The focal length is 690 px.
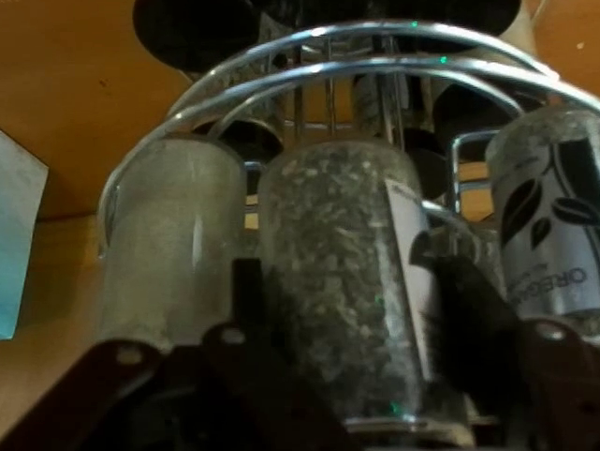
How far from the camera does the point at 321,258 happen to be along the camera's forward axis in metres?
0.148

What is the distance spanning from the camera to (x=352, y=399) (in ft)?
0.444

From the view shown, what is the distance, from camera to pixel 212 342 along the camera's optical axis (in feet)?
0.405

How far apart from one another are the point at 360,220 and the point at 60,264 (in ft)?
1.394

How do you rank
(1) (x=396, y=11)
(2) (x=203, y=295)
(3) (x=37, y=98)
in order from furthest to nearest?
(3) (x=37, y=98) > (1) (x=396, y=11) > (2) (x=203, y=295)

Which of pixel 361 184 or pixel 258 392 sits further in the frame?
pixel 361 184

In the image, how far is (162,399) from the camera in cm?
11.4

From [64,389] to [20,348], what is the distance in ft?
1.419

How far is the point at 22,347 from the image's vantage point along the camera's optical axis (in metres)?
0.496

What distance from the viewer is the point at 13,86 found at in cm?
40.5

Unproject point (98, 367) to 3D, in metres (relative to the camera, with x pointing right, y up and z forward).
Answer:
(-0.033, -0.023, 0.111)

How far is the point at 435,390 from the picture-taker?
0.137 meters

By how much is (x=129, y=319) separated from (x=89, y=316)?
330 mm

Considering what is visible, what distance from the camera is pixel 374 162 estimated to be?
15.9 cm

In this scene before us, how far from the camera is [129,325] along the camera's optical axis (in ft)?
0.605

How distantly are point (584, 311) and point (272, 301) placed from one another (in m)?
0.074

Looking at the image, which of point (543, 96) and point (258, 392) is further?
point (543, 96)

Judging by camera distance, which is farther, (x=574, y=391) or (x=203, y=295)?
(x=203, y=295)

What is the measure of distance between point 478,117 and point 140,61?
224mm

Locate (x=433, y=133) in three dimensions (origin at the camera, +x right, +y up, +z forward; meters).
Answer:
(0.045, 0.032, 0.242)

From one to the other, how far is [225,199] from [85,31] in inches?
8.26

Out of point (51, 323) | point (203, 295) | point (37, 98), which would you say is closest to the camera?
point (203, 295)

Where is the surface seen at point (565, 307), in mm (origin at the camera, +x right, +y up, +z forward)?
(62, -19, 170)
